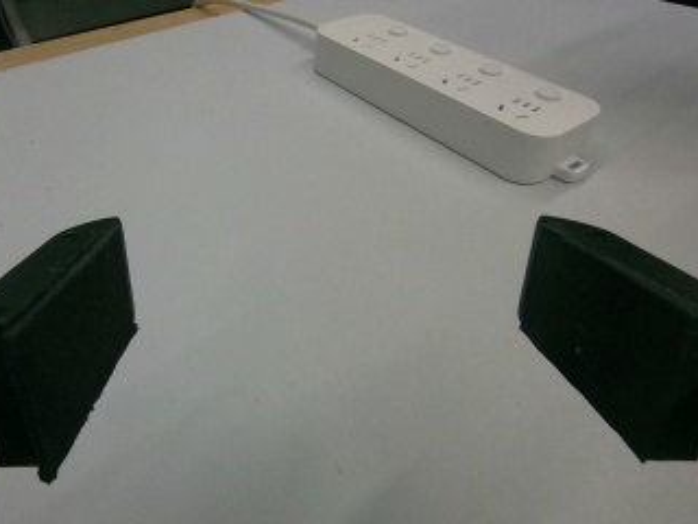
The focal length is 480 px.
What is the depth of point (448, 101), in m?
0.289
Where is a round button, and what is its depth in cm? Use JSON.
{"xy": [546, 92], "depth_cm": 28.7}
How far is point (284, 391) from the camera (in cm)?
18.0
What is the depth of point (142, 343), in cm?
19.5
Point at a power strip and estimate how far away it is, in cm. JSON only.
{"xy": [496, 112], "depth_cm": 27.2}
